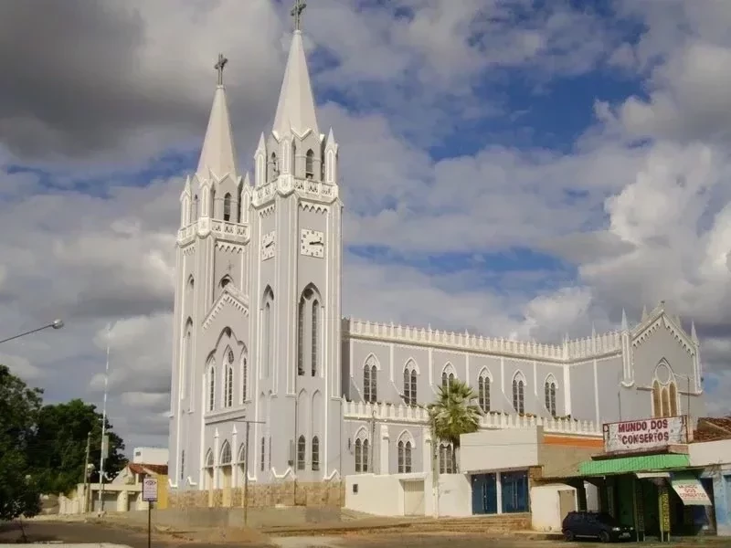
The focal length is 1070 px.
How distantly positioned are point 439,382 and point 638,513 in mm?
31630

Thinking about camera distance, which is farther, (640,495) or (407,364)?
(407,364)

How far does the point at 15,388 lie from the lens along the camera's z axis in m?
45.2

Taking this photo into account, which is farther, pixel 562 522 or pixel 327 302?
pixel 327 302

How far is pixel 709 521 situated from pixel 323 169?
116 ft

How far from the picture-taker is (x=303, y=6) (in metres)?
67.5

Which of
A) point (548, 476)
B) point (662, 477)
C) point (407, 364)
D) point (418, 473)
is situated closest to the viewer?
point (662, 477)

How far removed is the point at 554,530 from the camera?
4175 centimetres

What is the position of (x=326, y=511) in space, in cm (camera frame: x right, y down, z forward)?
(-198, 1213, 5438)

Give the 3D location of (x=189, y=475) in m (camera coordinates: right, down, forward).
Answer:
(-11.30, 12.95, 68.56)

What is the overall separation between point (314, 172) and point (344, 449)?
54.9 ft

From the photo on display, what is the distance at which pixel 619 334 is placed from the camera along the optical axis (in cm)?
7162

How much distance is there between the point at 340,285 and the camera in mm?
63031

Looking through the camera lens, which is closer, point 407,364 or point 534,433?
point 534,433

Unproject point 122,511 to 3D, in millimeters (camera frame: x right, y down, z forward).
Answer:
(-17593, 17261, 77375)

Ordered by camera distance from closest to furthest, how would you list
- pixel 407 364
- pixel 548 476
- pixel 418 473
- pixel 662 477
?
pixel 662 477, pixel 548 476, pixel 418 473, pixel 407 364

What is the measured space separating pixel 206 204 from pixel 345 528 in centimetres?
3243

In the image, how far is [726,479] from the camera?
1433 inches

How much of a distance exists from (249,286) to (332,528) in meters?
21.9

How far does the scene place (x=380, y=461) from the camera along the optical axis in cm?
6288

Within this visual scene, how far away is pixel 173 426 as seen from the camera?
71.2 meters

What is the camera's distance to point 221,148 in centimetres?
7481

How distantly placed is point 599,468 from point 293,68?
3577cm
